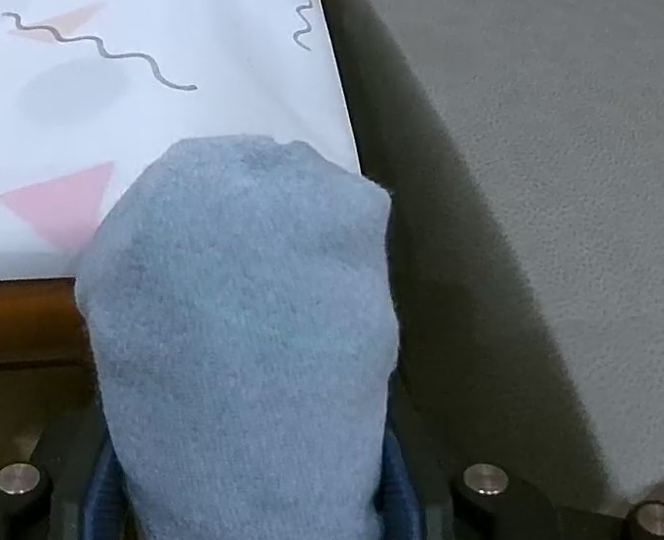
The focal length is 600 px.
Pixel (483,405) is more remote from the camera than pixel (96,275) by 9.2 cm.
The range from the camera to pixel (544,156) is 19.7 cm.
As far as I can tell, pixel (596,397) is 13.6 cm from the camera.
Seen from the camera, pixel (310,282) lies at a depth of 9.0 cm.
